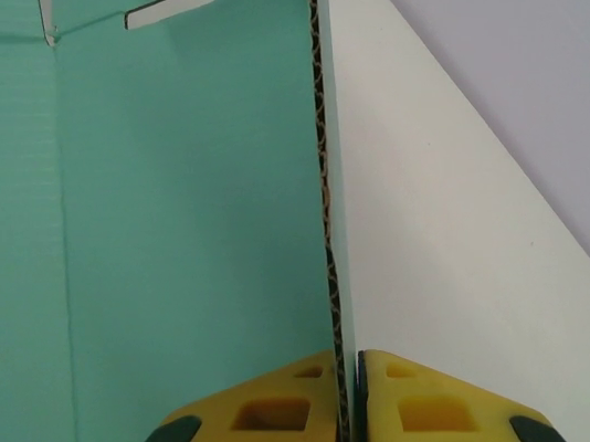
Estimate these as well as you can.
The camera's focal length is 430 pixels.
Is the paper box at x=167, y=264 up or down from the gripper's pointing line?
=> It's down in the gripper's frame.
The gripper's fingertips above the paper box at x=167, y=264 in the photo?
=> No.
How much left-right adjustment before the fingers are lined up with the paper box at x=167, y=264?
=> Probably 7.8cm to the left.
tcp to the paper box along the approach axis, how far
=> Roughly 8.2cm.
